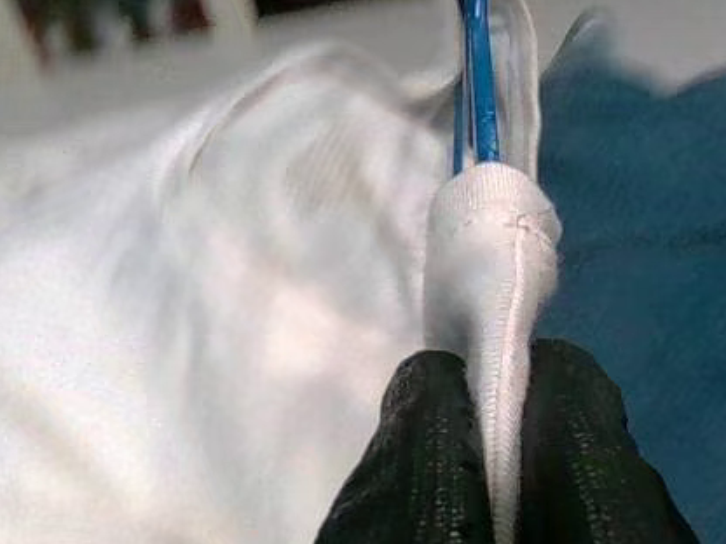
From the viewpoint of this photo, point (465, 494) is 63 mm away.
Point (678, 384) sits 169 mm from the camera.
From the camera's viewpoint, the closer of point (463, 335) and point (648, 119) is point (463, 335).
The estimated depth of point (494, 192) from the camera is 97 mm.
